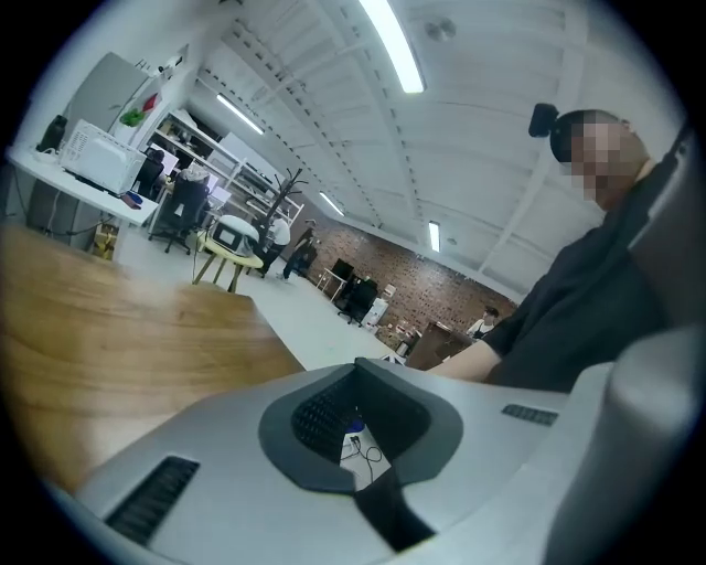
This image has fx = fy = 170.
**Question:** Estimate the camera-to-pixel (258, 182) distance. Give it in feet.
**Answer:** Estimated at 11.3 ft.

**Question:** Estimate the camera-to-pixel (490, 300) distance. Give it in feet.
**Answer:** Estimated at 11.1 ft.

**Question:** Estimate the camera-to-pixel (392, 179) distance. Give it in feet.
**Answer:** Estimated at 9.1 ft.

